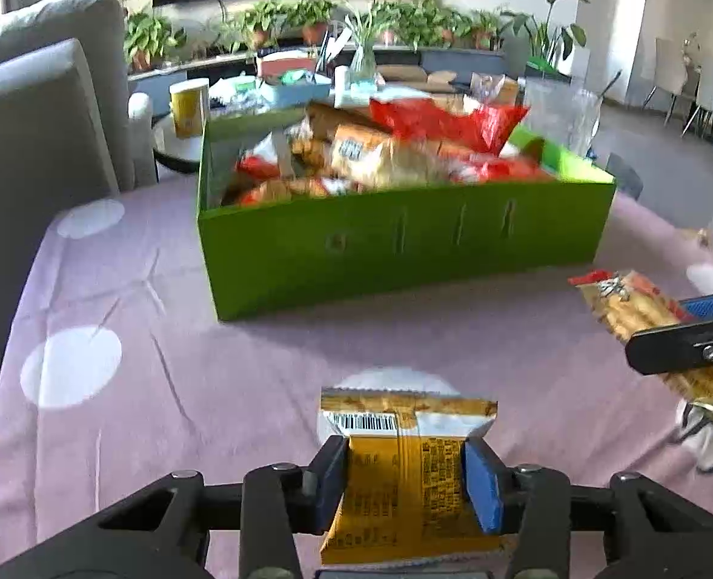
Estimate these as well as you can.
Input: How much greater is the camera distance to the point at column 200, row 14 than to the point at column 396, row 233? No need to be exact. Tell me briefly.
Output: 178 cm, approximately.
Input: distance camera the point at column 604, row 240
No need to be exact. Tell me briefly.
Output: Maybe 35 cm.
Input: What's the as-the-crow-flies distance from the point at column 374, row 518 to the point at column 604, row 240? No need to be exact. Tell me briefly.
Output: Somewhere around 32 cm.
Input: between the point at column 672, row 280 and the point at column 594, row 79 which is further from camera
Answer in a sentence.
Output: The point at column 594, row 79 is deeper.
